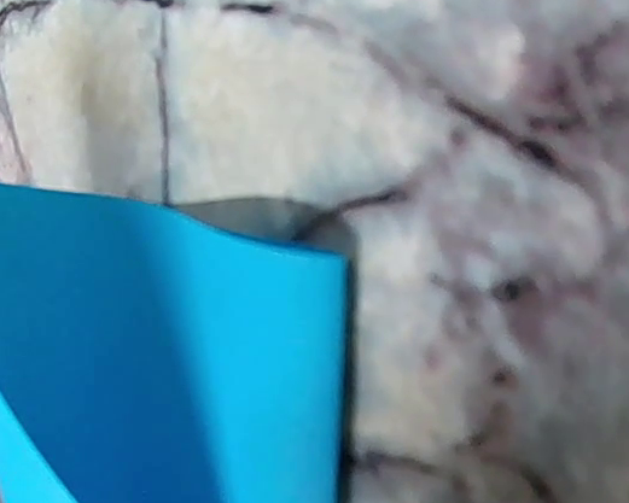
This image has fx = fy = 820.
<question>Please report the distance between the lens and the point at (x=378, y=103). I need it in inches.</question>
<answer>3.0 in.</answer>
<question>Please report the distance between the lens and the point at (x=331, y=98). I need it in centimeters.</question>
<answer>8.1 cm.</answer>
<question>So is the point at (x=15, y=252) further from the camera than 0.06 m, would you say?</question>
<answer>Yes.</answer>
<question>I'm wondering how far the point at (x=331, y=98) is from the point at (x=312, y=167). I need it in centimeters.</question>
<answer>0.8 cm.</answer>
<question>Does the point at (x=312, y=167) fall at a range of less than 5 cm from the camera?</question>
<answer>No.</answer>
